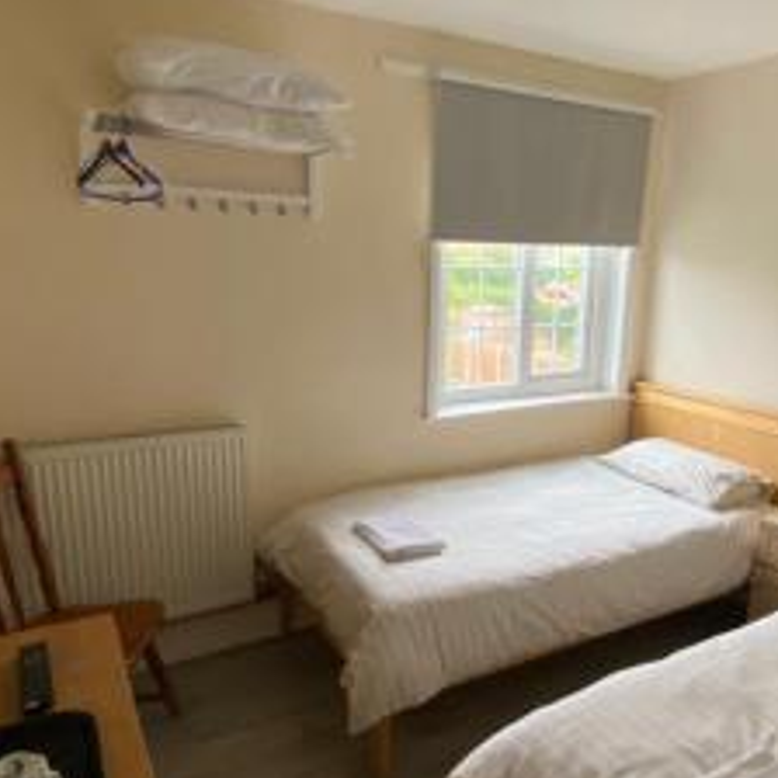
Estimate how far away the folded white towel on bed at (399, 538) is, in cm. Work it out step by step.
Edge pixels: (359, 541), (445, 541)
Physical size ≈ 29.0 cm
Size in the image = 445 - 359 = 86 px
Focal length ≈ 720 px
Distance = focal length * physical size / size in the image = 720 * 29.0 / 86 = 242.8 cm
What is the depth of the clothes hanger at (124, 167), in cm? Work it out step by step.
Edge pixels: (76, 181), (162, 181)
Physical size ≈ 27.1 cm
Size in the image = 162 - 76 = 86 px
Distance = focal length * physical size / size in the image = 720 * 27.1 / 86 = 226.9 cm
